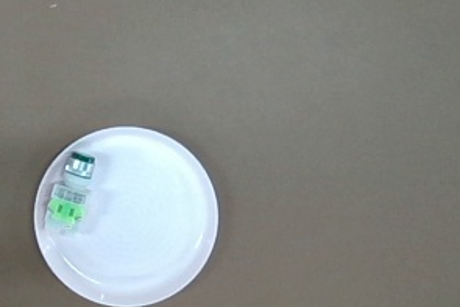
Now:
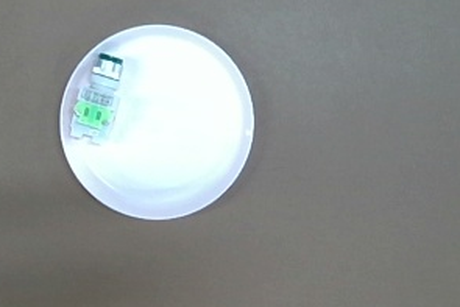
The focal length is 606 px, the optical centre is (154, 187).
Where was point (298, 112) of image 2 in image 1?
[260, 207]
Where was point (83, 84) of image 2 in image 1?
[56, 181]
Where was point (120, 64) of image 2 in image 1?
[92, 163]
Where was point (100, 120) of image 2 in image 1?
[73, 216]
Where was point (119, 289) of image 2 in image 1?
out of view
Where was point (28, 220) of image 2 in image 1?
[3, 305]
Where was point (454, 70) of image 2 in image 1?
[403, 170]
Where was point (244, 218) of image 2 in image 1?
[208, 304]
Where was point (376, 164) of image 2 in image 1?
[331, 254]
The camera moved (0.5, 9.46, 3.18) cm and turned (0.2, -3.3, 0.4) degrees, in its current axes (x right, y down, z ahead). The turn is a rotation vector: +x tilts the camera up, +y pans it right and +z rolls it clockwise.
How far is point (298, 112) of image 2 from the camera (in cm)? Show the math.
Same point in image 1: (260, 207)
Lens distortion: small
Without the rotation = (260, 207) rotated by (-0.2, 3.3, -0.4) degrees = (297, 208)
Disparity in y = 208 - 112 = 96 px
Pixels from centre = 208 - 187 = 21 px
Depth = (focal length · move down - pixels from centre · move ahead) / disparity = (606 · 9.46 - 21 · 3.18) / 96 = (5732.76 - 66.78) / 96 = 5665.98 / 96 = 59.0 cm
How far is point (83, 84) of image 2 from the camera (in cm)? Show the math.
Same point in image 1: (56, 181)
Lens distortion: small
Without the rotation = (56, 181) rotated by (-0.2, 3.3, -0.4) degrees = (91, 184)
Disparity in y = 184 - 84 = 100 px
Pixels from centre = 184 - 187 = -3 px
Depth = (focal length · move down - pixels from centre · move ahead) / disparity = (606 · 9.46 - (-3) · 3.18) / 100 = (5732.76 - (-9.54)) / 100 = 5742.3 / 100 = 57.4 cm
